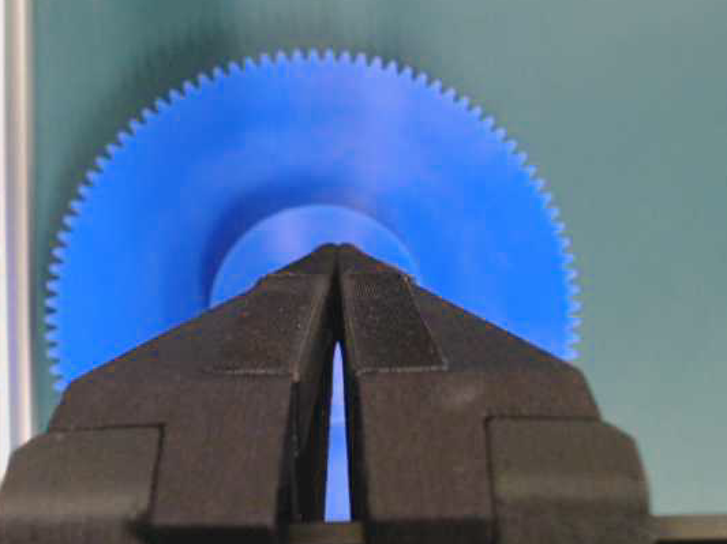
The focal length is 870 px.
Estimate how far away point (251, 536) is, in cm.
7.5
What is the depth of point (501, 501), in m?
0.079
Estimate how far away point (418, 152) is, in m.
0.264
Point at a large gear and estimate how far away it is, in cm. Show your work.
Position in the image: (277, 156)
Edges: (64, 226), (548, 197)
Span in pixels = √((548 - 64)² + (226 - 197)²) = 485 px
Physical span ≈ 14.5 cm
Depth = focal length · physical span / span in pixels = 870 · 14.5 / 485 = 26.0 cm
